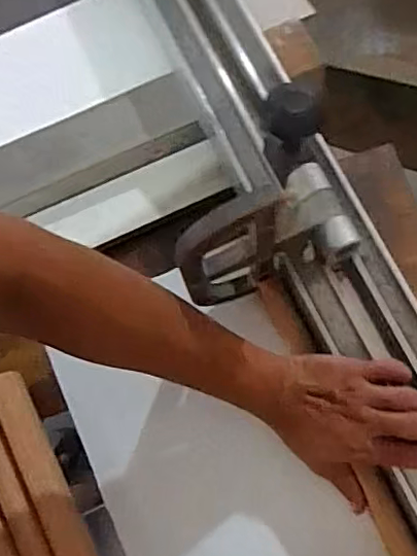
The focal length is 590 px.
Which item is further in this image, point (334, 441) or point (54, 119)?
point (54, 119)

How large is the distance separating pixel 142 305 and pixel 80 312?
43mm

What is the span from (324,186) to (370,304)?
0.11 meters

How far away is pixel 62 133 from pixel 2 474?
349 millimetres

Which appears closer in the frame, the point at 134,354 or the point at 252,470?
the point at 134,354

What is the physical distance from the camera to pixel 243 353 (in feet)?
1.50

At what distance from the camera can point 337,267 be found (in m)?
0.51

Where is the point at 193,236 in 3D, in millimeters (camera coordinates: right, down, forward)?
(-10, -28, 408)

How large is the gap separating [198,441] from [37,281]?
0.25 meters

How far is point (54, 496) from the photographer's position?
0.50 m

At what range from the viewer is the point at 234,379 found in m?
0.45

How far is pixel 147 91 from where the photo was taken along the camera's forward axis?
2.139 ft

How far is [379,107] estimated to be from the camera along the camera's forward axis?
1117mm

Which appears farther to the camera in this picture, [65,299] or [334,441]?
[334,441]

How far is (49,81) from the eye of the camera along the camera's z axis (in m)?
0.68

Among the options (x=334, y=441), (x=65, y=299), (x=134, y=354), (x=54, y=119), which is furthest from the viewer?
(x=54, y=119)

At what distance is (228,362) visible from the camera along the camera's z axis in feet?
1.47

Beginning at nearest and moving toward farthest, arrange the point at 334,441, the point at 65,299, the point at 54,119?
the point at 65,299 < the point at 334,441 < the point at 54,119

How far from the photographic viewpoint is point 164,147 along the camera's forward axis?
0.65 metres

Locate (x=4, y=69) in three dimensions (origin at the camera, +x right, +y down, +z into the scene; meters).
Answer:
(-0.231, -0.236, 0.696)

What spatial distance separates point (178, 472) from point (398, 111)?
86.4cm

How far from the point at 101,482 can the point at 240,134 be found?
1.125 feet

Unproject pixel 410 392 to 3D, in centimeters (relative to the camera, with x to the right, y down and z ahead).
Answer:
(15.2, 8.7, 43.4)
